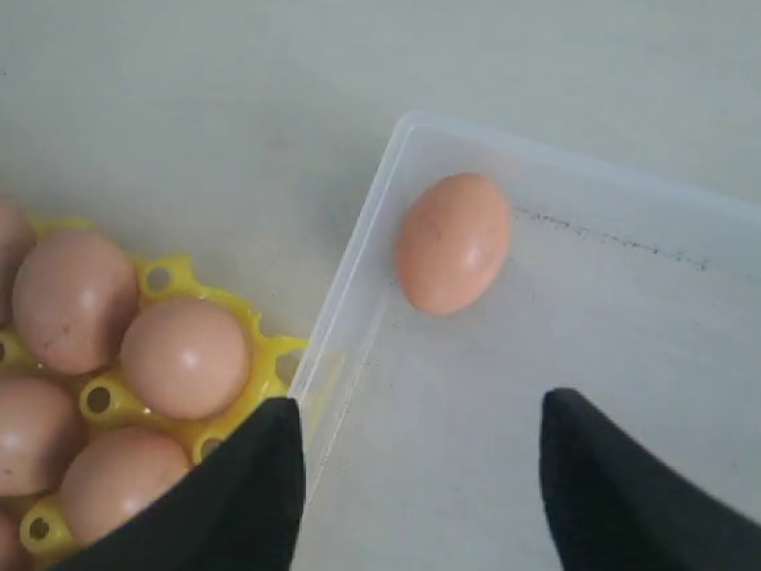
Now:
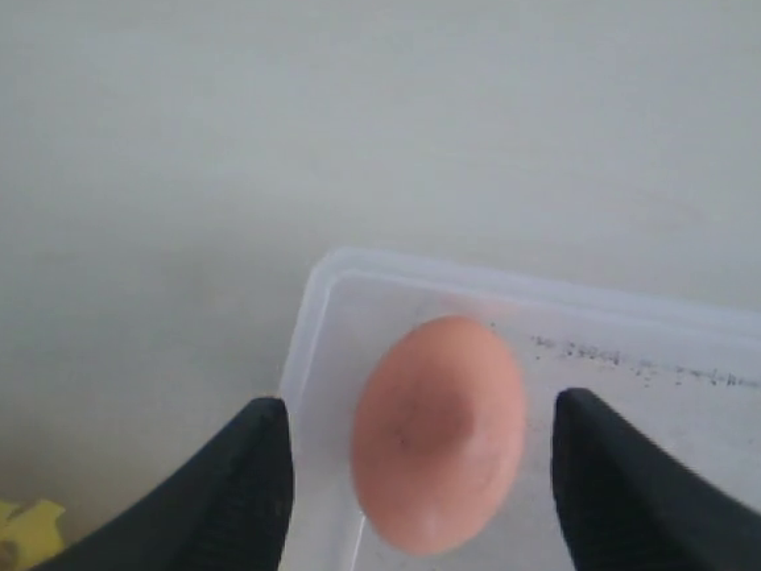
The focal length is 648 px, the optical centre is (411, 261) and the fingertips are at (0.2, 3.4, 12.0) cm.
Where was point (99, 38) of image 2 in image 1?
out of view
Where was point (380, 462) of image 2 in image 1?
[417, 248]
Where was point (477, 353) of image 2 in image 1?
[488, 195]
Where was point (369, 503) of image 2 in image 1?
[404, 275]
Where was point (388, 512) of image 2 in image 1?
[416, 278]
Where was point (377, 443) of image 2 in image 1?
[417, 236]
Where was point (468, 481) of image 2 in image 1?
[470, 266]
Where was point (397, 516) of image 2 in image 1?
[421, 281]
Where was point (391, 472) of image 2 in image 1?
[423, 254]
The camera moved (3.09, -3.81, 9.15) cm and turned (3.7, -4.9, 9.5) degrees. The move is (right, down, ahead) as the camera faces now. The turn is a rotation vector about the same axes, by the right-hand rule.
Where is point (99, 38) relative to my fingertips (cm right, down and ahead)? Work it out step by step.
In image 1: out of view, so can't triangulate
Depth ≈ 26.4 cm
Right of the camera = (x - centre x) * depth / focal length = (99 - 411) * 26.4 / 648 = -12.7 cm
Down from the camera = (y - centre y) * depth / focal length = (38 - 261) * 26.4 / 648 = -9.1 cm
From the fingertips = (right, down, depth) - fingertips = (-12.7, -9.1, 26.4) - (0.2, 3.4, 12.0) = (-12.9, -12.5, 14.4) cm
Between the fingers? no
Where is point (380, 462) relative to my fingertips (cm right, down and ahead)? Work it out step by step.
In image 1: (417, 248)
Lens distortion: small
Corrected for the turn = (417, 248) rotated by (-3.7, 4.9, -9.5) degrees = (474, 284)
Shift in y = 284 - 462 = -178 px
Pixels from centre = 284 - 261 = 23 px
Depth = (focal length * move down - pixels from centre * move ahead) / shift = (648 * (-3.81) - 23 * 9.15) / (-178) = (-2468.88 - 210.45) / (-178) = -2679.33 / (-178) = 15.1 cm
Right of the camera = (x - centre x) * depth / focal length = (380 - 411) * 15.1 / 648 = -0.7 cm
Down from the camera = (y - centre y) * depth / focal length = (462 - 261) * 15.1 / 648 = 4.7 cm
From the fingertips = (right, down, depth) - fingertips = (-0.7, 4.7, 15.1) - (0.2, 3.4, 12.0) = (-0.9, 1.3, 3.1) cm
Between the fingers? no
